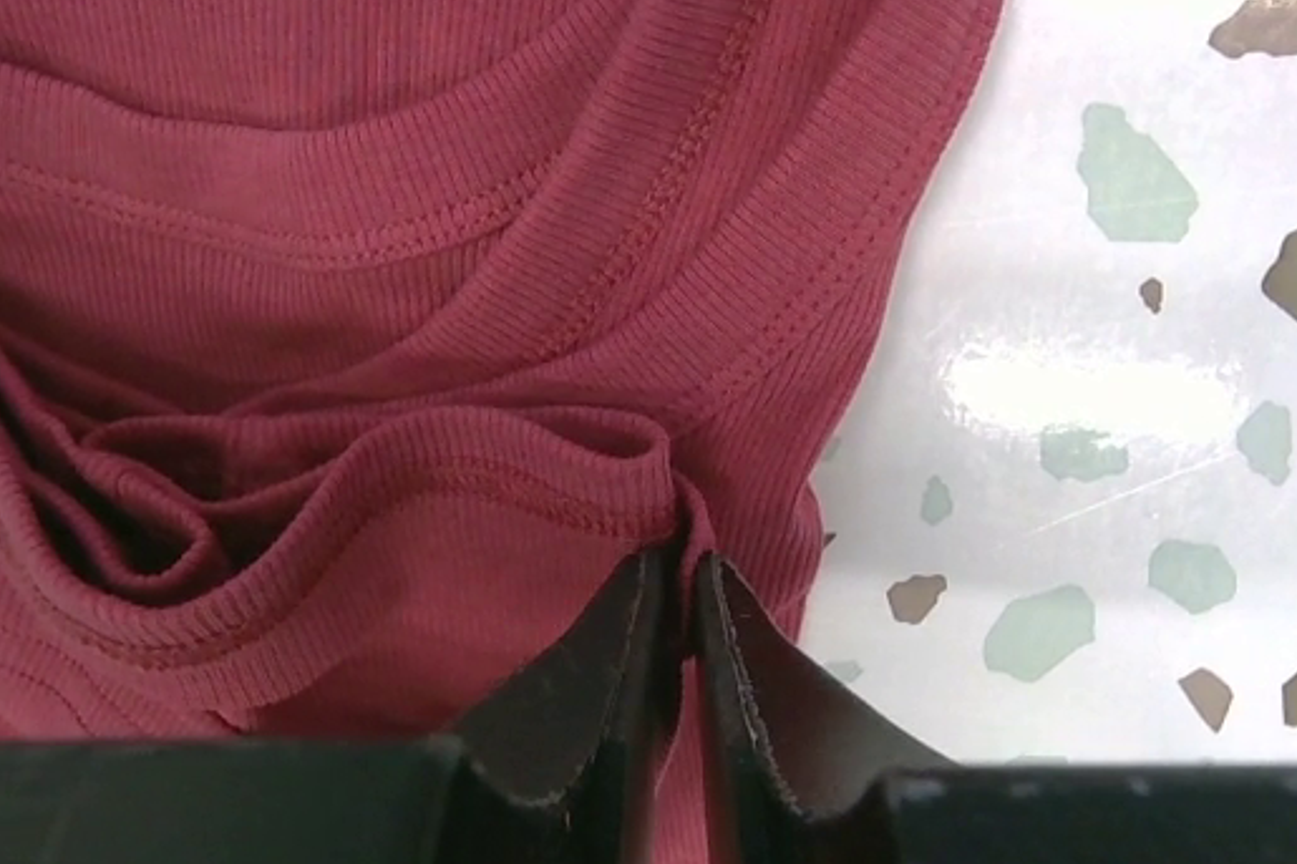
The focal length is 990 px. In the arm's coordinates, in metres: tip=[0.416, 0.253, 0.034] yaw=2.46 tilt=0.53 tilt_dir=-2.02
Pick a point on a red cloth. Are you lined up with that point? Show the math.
Red cloth: at (389, 227)
Going straight down, the gripper lands at: (675, 578)
Offset right in the image ≈ -0.042 m
Offset up in the image ≈ 0.051 m
Image right, in the arm's axes = (cos(yaw), sin(yaw)) = (cos(2.46), sin(2.46)) = (-0.777, 0.630)
Image up, in the arm's axes = (-sin(yaw), cos(yaw)) = (-0.630, -0.777)
Move = offset right × image right + offset up × image up = -0.042 × (-0.777, 0.630) + 0.051 × (-0.630, -0.777) = (0.001, -0.066) m
Target = tip + move = (0.416, 0.253) + (0.001, -0.066) = (0.417, 0.187) m
Length of the move = √(0.001² + (-0.066)²) = 0.066 m
Lined up (within 0.02 m)? 0.066 ≥ 0.02, so no
